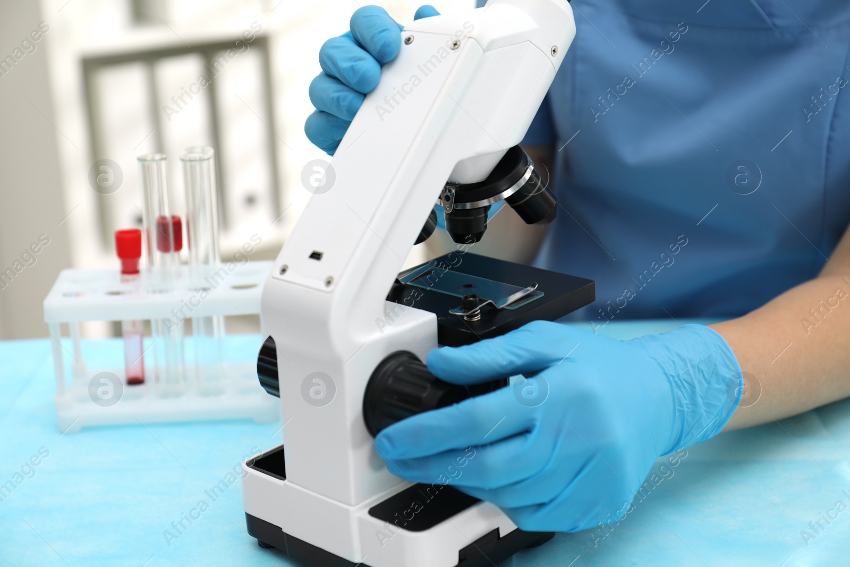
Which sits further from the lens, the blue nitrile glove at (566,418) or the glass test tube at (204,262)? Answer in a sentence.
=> The glass test tube is further.
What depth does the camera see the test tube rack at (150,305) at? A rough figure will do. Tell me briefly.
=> Close to 728 mm.
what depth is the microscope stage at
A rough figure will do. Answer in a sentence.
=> It's about 617 mm away.
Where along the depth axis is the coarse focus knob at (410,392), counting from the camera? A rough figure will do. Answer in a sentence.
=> I'd say 537 mm.
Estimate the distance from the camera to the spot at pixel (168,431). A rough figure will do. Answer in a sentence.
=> The depth is 727 mm.
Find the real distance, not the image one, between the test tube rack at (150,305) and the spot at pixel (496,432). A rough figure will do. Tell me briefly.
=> approx 282 mm
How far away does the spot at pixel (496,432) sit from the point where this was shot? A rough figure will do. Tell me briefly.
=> Approximately 538 mm.
